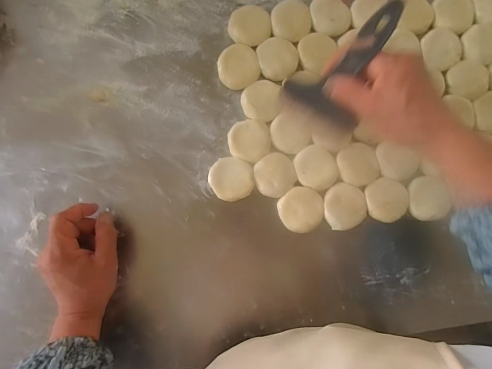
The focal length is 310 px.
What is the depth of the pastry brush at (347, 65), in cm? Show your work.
Edge pixels: (396, 0), (343, 130)
Real span across the view ≈ 14.4 cm
Span in pixels = √((396 − 343)² + (130 − 0)²) = 140 px
Depth = focal length × real span ÷ span in pixels = 310 × 14.4 ÷ 140 = 31.9 cm
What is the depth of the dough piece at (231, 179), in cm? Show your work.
Edge pixels: (207, 179), (254, 179)
Real span across the view ≈ 6.4 cm
Span in pixels = 254 − 207 = 47 px
Depth = focal length × real span ÷ span in pixels = 310 × 6.4 ÷ 47 = 42.2 cm
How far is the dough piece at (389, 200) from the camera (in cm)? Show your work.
Edge pixels: (386, 177), (386, 223)
Real span across the view ≈ 6.2 cm
Span in pixels = 223 − 177 = 46 px
Depth = focal length × real span ÷ span in pixels = 310 × 6.2 ÷ 46 = 41.8 cm
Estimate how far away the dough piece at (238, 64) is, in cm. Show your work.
Edge pixels: (238, 43), (238, 90)
Real span across the view ≈ 6.6 cm
Span in pixels = 90 − 43 = 47 px
Depth = focal length × real span ÷ span in pixels = 310 × 6.6 ÷ 47 = 43.5 cm
